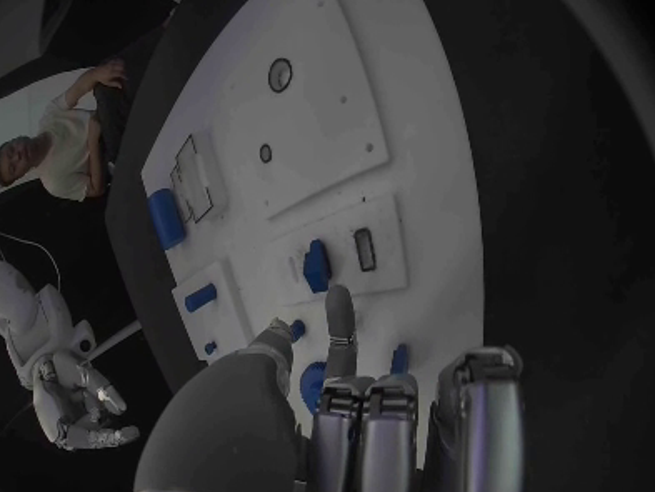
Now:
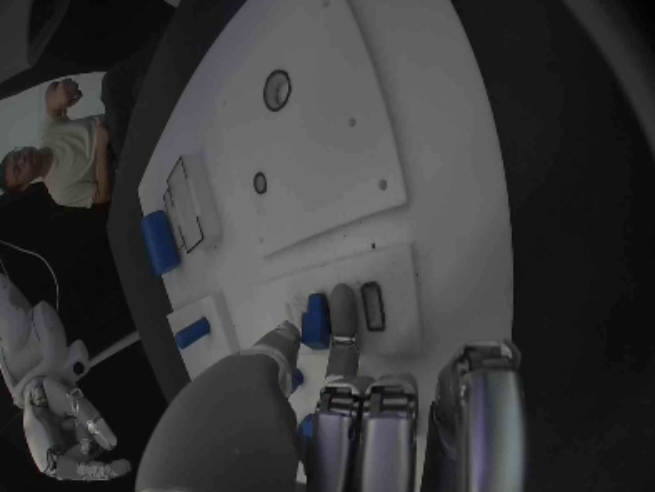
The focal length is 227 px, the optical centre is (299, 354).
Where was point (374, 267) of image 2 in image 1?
[364, 216]
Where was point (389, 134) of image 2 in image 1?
[373, 107]
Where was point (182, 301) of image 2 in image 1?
[187, 272]
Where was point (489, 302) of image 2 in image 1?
[463, 239]
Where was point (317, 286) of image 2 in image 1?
[317, 235]
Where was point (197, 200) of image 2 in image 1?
[206, 173]
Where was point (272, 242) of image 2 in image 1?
[276, 204]
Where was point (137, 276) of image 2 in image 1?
[139, 258]
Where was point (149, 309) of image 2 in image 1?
[151, 289]
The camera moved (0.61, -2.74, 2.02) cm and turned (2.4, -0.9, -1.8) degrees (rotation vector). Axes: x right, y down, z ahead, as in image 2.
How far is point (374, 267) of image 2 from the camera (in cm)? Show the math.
In image 1: (364, 216)
Lens distortion: too large to triangulate
Estimated depth: about 11.8 cm
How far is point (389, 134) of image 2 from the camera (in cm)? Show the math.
In image 1: (373, 107)
Lens distortion: too large to triangulate
Estimated depth: about 8.4 cm
